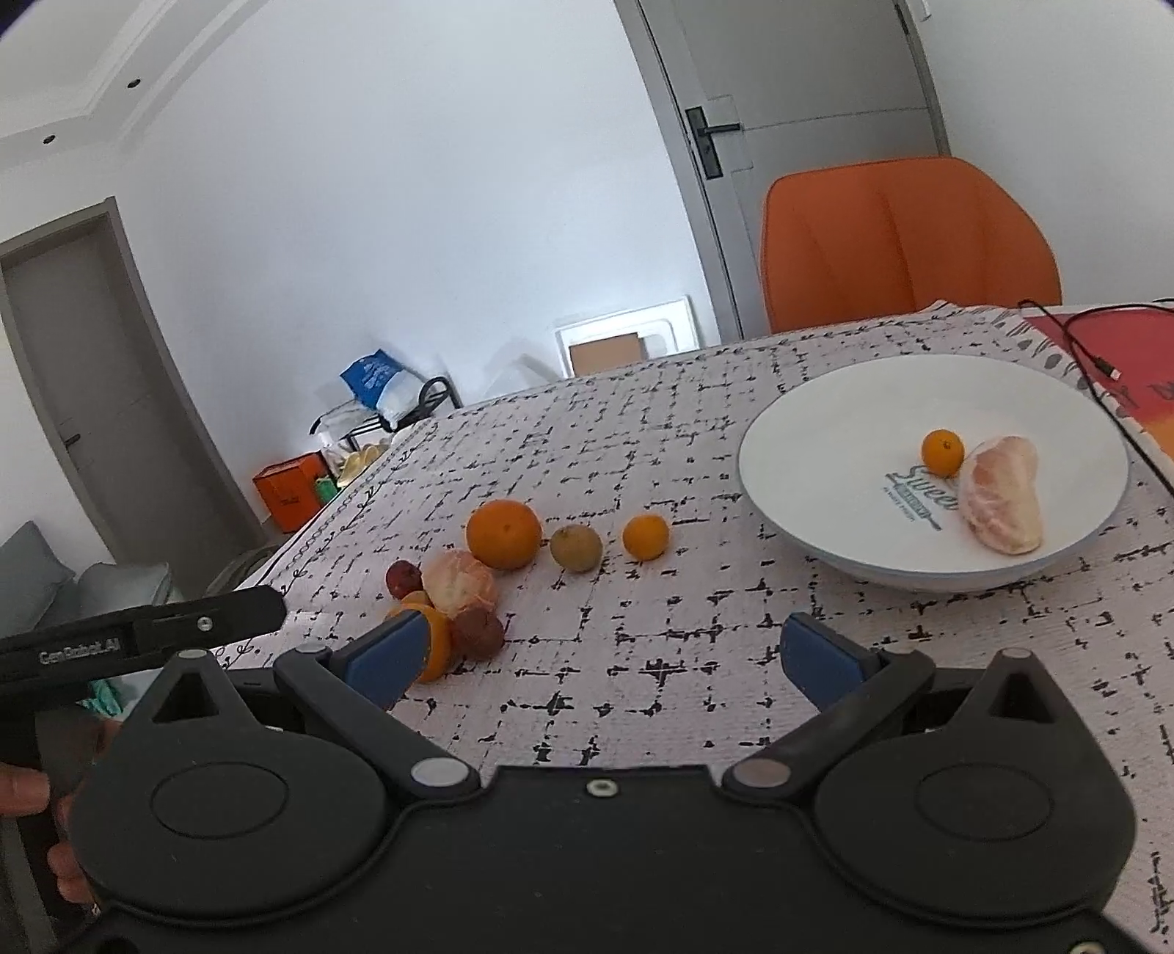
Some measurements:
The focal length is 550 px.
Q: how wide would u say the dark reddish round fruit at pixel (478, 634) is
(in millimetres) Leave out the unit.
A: 27
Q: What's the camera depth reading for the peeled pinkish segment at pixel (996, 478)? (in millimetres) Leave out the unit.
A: 210
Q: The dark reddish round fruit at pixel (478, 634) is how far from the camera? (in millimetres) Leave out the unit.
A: 254
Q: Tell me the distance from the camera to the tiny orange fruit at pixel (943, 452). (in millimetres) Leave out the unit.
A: 251
